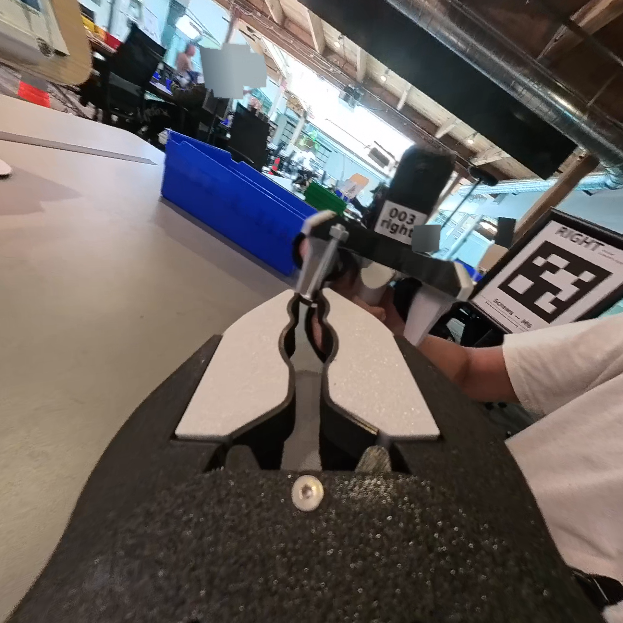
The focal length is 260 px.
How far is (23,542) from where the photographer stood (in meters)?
0.10

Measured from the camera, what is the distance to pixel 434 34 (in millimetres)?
2806

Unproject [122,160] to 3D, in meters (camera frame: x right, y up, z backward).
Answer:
(-0.359, 0.287, -0.496)

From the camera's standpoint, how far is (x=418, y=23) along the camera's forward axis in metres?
2.79

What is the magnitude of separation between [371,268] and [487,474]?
170mm

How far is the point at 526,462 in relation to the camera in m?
0.33

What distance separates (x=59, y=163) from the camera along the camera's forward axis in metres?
0.36

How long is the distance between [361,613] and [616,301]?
2.683 ft

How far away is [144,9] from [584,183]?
575.8cm

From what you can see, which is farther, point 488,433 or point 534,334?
point 534,334

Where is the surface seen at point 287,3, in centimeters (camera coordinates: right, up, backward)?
(-44.9, 578.8, -491.6)

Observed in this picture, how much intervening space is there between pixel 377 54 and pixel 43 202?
4.60 metres

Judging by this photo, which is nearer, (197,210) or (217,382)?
(217,382)

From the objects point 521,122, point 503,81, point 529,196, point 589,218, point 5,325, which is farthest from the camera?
point 529,196

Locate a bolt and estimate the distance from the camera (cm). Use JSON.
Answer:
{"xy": [322, 266], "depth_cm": 14.9}

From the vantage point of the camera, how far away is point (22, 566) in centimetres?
10.0

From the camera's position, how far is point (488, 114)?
3.38 meters

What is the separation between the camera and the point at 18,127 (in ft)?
1.25
